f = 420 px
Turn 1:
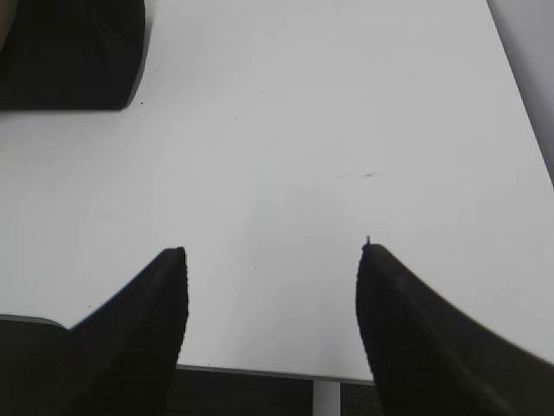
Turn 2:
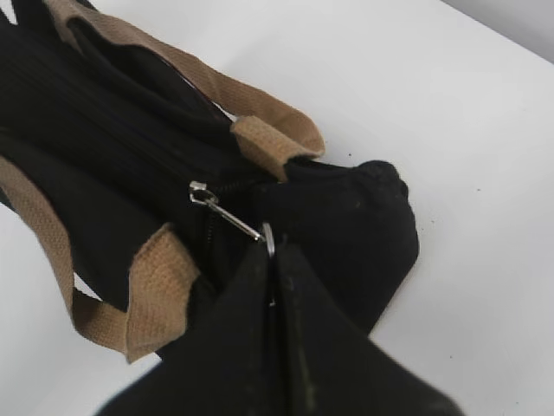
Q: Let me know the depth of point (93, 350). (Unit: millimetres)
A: ~333 mm
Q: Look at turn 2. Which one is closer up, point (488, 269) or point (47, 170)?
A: point (47, 170)
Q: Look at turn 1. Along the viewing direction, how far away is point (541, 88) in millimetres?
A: ~457 mm
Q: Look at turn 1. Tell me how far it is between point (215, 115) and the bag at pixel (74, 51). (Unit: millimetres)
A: ~132 mm
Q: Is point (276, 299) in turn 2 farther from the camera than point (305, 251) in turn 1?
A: nope
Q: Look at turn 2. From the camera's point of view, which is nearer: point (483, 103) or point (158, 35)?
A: point (483, 103)
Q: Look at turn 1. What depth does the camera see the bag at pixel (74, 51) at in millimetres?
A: ~365 mm
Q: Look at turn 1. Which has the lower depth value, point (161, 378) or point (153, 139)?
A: point (161, 378)
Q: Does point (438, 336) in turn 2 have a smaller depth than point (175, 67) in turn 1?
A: yep
